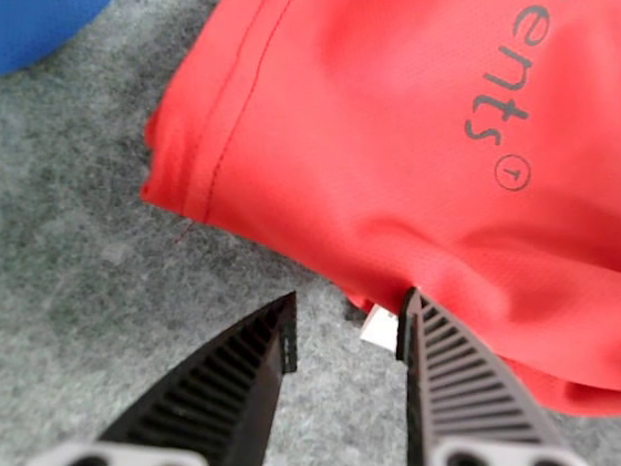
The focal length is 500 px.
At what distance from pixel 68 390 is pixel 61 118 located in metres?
0.072

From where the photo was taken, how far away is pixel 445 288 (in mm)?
128

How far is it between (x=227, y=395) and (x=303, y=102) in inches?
3.13

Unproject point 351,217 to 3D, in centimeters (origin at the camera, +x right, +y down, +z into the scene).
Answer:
(1.0, -0.4, 12.8)

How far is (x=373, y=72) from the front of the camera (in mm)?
143

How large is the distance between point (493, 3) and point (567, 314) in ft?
0.302

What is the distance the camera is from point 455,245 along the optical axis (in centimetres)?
13.9

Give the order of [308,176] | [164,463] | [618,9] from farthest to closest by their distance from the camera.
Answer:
[618,9]
[308,176]
[164,463]

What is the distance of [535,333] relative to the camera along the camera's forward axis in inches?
5.16

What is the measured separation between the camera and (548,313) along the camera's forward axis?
0.432ft

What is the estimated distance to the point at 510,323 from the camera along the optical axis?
5.16 inches

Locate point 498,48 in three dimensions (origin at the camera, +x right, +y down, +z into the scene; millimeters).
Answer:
(56, -55, 150)

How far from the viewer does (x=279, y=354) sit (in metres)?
0.117

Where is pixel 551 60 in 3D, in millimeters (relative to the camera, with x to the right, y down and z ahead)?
(74, -53, 153)

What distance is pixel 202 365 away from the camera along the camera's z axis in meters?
0.098

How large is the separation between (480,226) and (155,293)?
9.4 centimetres

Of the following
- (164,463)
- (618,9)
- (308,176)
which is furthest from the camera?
(618,9)

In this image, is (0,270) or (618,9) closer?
(0,270)

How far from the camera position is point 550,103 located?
6.00 inches

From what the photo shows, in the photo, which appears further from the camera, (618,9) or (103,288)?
(618,9)

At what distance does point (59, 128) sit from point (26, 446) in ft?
0.271

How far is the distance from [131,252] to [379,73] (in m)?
0.085
